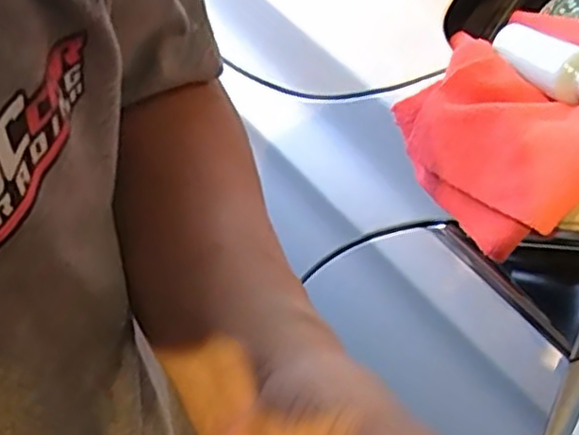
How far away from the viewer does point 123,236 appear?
31.5 centimetres

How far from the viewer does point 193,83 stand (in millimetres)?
362

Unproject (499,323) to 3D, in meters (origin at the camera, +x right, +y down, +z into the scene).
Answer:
(0.156, 0.078, 0.480)

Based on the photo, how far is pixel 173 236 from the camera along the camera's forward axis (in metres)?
0.306

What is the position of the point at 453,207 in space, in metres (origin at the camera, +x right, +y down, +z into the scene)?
(0.119, -0.007, 0.480)

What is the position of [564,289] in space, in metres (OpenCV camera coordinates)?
(0.193, 0.050, 0.452)

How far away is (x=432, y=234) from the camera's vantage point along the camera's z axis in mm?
533

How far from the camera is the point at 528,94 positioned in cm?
48.0

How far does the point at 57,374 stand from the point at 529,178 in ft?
0.999

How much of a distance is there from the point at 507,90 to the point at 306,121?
20.2cm

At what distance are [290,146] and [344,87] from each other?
0.246 ft

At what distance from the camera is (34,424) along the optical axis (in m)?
0.255

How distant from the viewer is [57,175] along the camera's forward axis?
24.1 centimetres

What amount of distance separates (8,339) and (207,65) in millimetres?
183

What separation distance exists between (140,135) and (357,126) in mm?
283

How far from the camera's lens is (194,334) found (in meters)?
0.278

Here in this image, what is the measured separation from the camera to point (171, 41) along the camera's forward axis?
34.0cm
